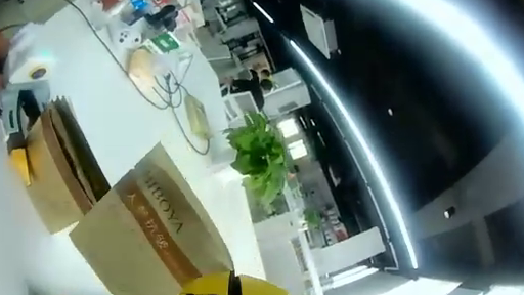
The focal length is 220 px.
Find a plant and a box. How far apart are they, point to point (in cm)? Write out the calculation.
Plant: pixel (260, 162), depth: about 82.1 cm
Box: pixel (148, 239), depth: about 11.9 cm
Gap across the image: about 13.9 cm
Depth gap = 82.1 - 11.9 = 70.2 cm
Total distance = sqrt(gap across the image^2 + depth gap^2) = sqrt(13.9^2 + 70.2^2) = 71.6 cm
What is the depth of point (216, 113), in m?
1.302
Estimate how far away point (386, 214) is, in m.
3.916
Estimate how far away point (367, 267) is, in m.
4.514
